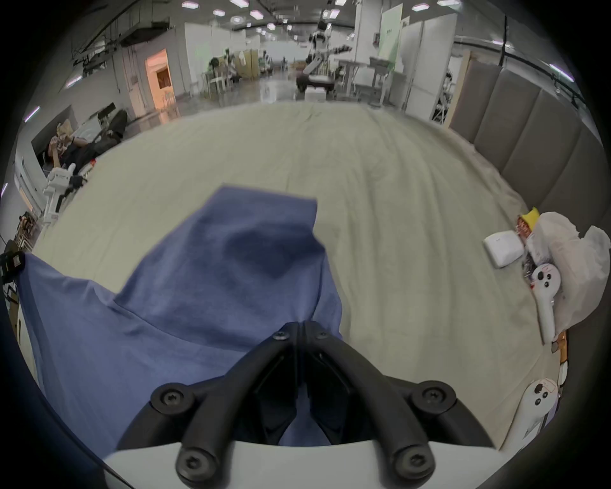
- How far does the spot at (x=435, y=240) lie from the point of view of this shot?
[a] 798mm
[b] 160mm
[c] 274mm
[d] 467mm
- [b] 160mm
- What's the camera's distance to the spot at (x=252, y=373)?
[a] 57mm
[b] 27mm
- [a] 57mm
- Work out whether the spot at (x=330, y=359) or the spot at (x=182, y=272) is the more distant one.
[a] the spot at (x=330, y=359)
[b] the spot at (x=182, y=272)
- [b] the spot at (x=182, y=272)
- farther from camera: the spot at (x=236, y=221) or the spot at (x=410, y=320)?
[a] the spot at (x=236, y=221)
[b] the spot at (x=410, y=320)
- [a] the spot at (x=236, y=221)
